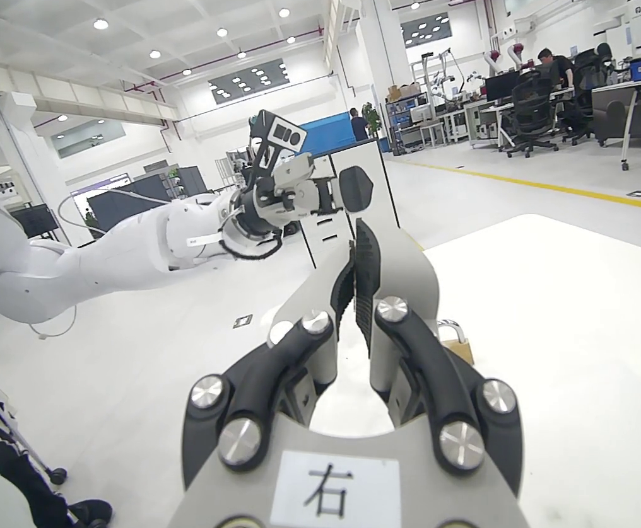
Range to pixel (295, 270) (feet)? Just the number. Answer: 9.1
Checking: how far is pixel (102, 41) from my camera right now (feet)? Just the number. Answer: 13.6
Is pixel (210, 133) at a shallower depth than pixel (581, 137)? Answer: no
